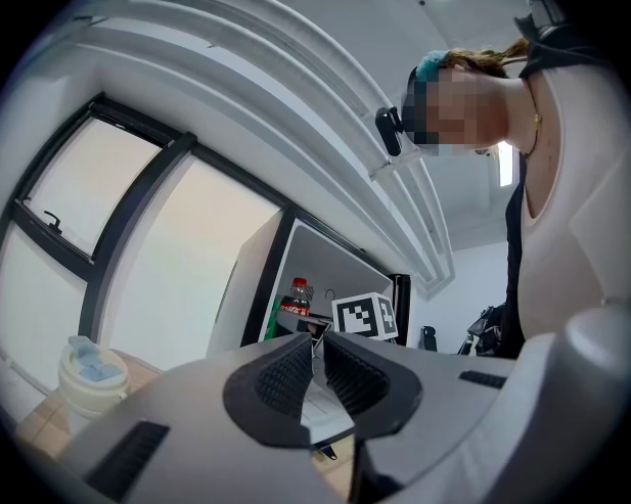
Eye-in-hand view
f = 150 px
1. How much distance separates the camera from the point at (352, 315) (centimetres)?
19.9
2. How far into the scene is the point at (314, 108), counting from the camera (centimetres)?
64.0
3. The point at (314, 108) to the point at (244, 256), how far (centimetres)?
83.2
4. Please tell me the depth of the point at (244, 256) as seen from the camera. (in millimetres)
377
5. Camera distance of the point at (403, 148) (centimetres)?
74.0
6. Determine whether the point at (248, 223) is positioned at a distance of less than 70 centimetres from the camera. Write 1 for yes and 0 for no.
0
